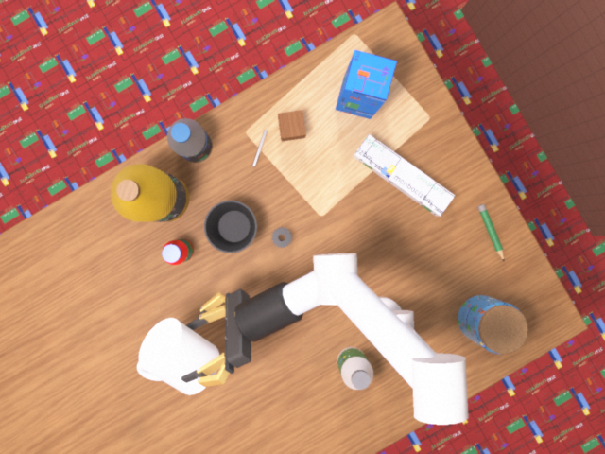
The bottle at pixel 189,140 — depth? Answer in a sentence.
Answer:
The bottle at pixel 189,140 is at a depth of 1.09m.
How far off is the marker at pixel 491,230 from whoever took this picture? Answer in a sentence.
Answer:
The depth of the marker at pixel 491,230 is 1.26m.
How far back from the lens is the gear at pixel 285,241? Answer in a sentence.
Answer:
Seen from the camera, the gear at pixel 285,241 lies at a depth of 1.24m.
